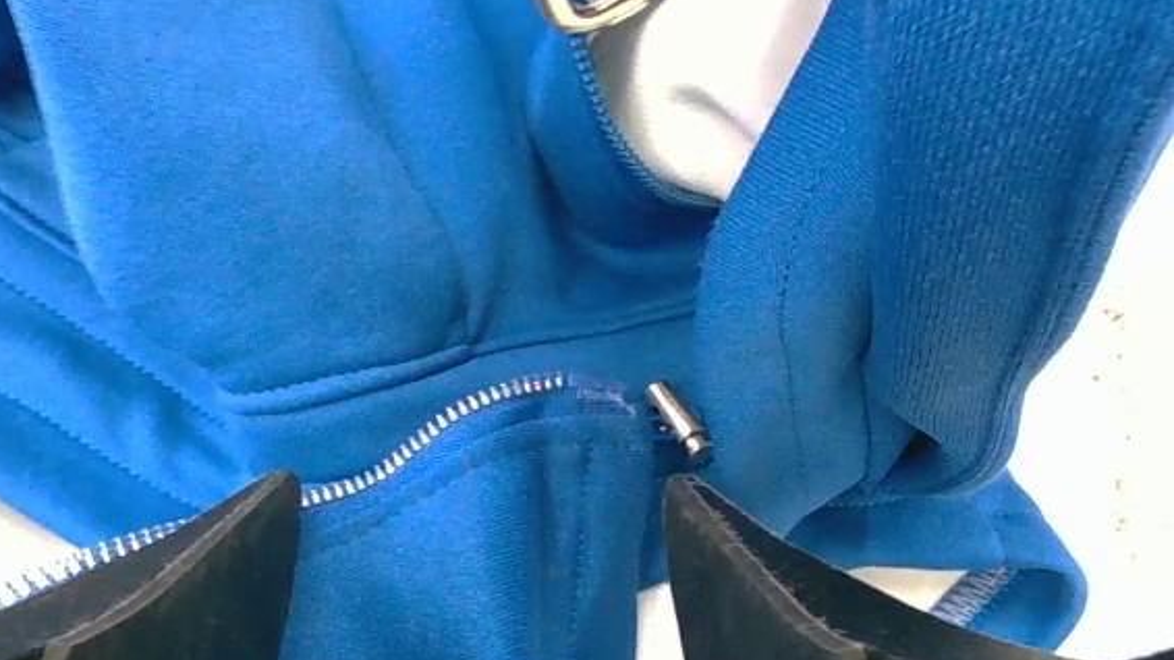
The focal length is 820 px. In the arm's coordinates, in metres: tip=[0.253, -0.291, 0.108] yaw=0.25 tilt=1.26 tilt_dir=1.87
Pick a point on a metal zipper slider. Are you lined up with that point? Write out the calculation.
Metal zipper slider: pixel (664, 407)
Spot straight below the gripper: (493, 510)
Error right in the image ≈ 0.036 m
Error up in the image ≈ 0.034 m
Image right, in the arm's axes = (cos(yaw), sin(yaw)) = (cos(0.25), sin(0.25)) = (0.969, 0.247)
Image up, in the arm's axes = (-sin(yaw), cos(yaw)) = (-0.247, 0.969)
Move = error right * image right + error up * image up = 0.036 * (0.969, 0.247) + 0.034 * (-0.247, 0.969) = (0.026, 0.042) m
Target = tip + move = (0.253, -0.291) + (0.026, 0.042) = (0.279, -0.249) m
Distance to move = sqrt(0.026^2 + 0.042^2) = 0.049 m
Lined up (within 0.02 m)? 0.049 >= 0.02, so no
